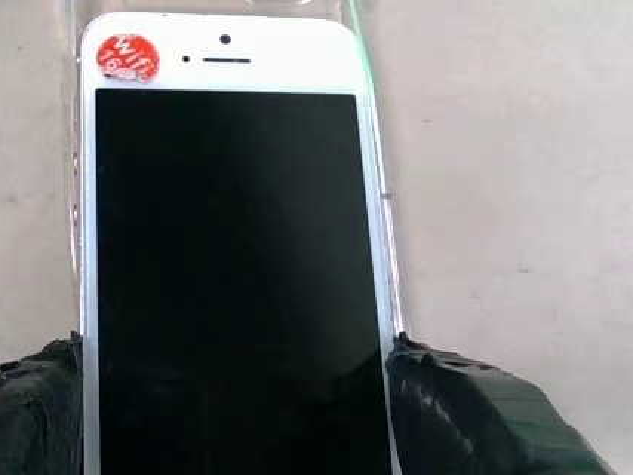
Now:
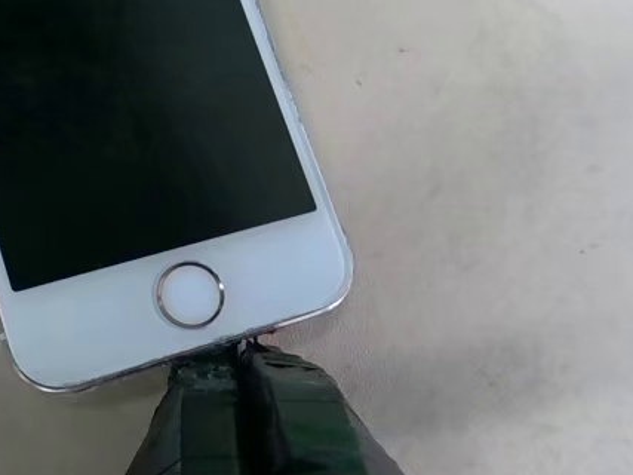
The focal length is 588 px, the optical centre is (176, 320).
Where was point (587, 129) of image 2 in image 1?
out of view
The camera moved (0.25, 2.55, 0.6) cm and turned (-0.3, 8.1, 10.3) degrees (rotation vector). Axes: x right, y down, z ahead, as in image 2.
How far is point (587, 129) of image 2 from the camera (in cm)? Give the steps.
In image 1: out of view, so can't triangulate
Estimated depth ≈ 13.1 cm
